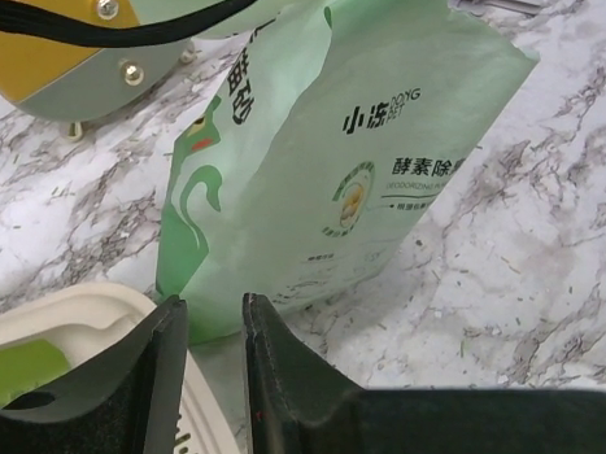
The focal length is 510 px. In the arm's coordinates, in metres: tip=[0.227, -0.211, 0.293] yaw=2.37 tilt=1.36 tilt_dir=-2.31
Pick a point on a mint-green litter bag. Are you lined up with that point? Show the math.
Mint-green litter bag: at (358, 99)
Spot straight below the gripper: (270, 432)
Gap right in the picture ≈ 0.060 m
Gap up in the picture ≈ 0.114 m
Picture right, in the arm's axes = (cos(yaw), sin(yaw)) = (cos(2.37), sin(2.37)) = (-0.717, 0.697)
Picture up, in the arm's axes = (-sin(yaw), cos(yaw)) = (-0.697, -0.717)
Move = gap right × picture right + gap up × picture up = 0.060 × (-0.717, 0.697) + 0.114 × (-0.697, -0.717) = (-0.122, -0.040) m
Target = tip + move = (0.227, -0.211) + (-0.122, -0.040) = (0.105, -0.251) m
Length of the move = √((-0.122)² + (-0.040)²) = 0.128 m
Lined up (within 0.02 m)? 0.128 ≥ 0.02, so no
